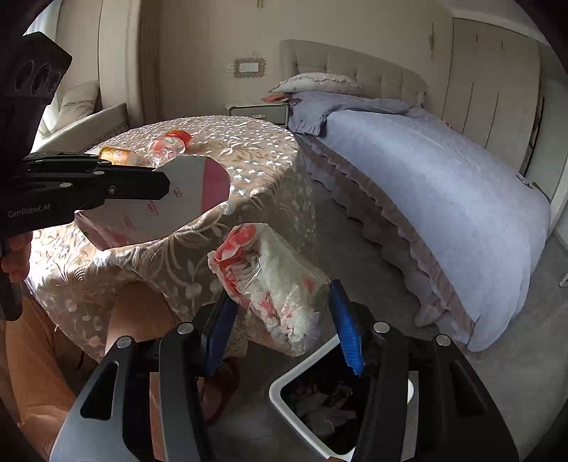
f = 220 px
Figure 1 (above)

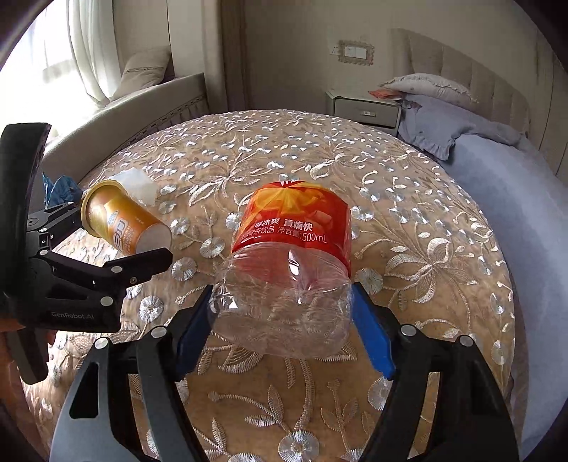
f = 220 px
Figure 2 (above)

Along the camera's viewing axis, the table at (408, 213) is 8.5 in out.
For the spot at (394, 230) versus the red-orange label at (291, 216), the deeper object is the spot at (394, 230).
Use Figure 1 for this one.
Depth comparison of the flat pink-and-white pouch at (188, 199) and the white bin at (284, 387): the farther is the white bin.
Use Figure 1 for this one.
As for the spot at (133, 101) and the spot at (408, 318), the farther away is the spot at (133, 101).
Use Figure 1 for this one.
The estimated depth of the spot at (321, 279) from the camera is 4.2 in.
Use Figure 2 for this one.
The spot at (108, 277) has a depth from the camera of 3.5 in.
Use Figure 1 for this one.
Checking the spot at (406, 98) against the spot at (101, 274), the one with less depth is the spot at (101, 274).
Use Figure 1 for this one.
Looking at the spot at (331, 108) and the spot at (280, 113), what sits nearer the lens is the spot at (331, 108).
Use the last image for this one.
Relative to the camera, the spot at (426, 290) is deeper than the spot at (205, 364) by 1.2 in.
